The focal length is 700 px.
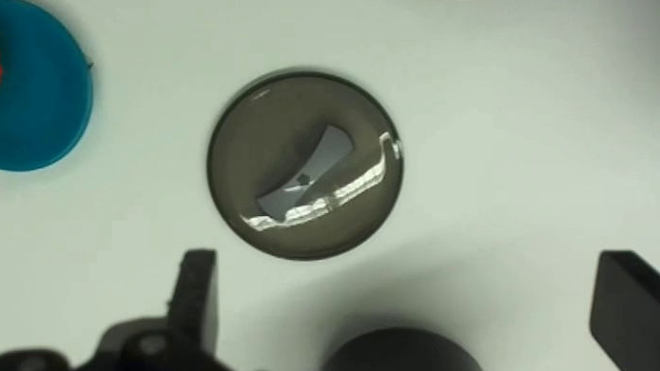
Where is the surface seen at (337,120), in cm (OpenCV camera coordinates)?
(0.4, -3.7, 39.8)

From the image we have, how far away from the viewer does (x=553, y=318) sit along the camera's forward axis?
0.45 metres

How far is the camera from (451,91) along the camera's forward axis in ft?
1.30

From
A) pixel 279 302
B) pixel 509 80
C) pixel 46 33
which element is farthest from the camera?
pixel 279 302

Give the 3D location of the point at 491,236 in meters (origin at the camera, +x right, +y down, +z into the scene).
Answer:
(0.096, 0.030, 0.428)

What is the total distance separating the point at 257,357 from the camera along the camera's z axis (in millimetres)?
453

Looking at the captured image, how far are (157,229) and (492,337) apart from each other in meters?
0.22

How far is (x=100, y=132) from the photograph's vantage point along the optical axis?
399 mm

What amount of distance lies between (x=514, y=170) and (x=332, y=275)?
0.407 feet

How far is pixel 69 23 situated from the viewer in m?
0.38

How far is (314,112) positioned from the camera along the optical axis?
1.300 feet

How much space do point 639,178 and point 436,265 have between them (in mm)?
125

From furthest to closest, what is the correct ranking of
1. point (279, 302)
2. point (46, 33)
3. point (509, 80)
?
point (279, 302)
point (509, 80)
point (46, 33)

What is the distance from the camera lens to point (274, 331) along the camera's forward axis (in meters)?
0.45

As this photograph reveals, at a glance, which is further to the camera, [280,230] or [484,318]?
[484,318]

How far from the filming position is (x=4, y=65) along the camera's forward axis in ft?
1.24

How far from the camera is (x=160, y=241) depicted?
16.64 inches

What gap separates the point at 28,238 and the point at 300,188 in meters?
0.17

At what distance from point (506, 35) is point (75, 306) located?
0.31 m

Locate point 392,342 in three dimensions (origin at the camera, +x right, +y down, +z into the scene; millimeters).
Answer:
(36, 94, 422)

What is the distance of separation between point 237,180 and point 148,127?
0.197ft

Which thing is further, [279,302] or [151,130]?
[279,302]

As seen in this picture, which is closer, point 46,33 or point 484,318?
point 46,33
